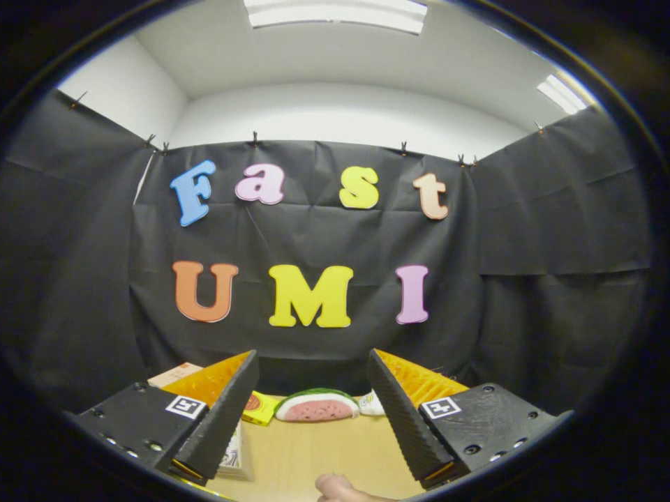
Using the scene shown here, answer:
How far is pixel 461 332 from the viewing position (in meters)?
0.955

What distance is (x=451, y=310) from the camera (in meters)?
0.982

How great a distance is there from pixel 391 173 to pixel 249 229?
0.806 meters

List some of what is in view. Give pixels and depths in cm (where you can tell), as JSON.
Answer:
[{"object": "wooden table", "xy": [315, 446]}, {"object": "watermelon-slice toy", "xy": [316, 406], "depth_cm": 56.6}, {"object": "printed paper", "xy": [231, 453]}]

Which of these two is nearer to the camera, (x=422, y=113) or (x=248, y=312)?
(x=248, y=312)

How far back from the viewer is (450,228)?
1073mm

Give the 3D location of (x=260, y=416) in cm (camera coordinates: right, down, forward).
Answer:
(-23.7, 63.9, 51.5)

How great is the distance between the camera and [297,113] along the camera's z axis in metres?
1.355

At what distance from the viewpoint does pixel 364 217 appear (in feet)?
3.404

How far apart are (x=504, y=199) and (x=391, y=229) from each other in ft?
2.253

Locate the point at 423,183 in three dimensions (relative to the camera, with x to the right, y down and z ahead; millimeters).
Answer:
(498, -428, 1131)

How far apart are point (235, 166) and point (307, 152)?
1.258 ft

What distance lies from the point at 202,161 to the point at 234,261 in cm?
66.7

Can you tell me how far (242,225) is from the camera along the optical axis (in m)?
0.956

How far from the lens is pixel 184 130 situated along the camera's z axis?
51.04 inches

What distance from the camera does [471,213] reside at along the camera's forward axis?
1117 mm

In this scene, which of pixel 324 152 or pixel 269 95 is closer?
pixel 324 152

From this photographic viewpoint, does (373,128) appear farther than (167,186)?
Yes
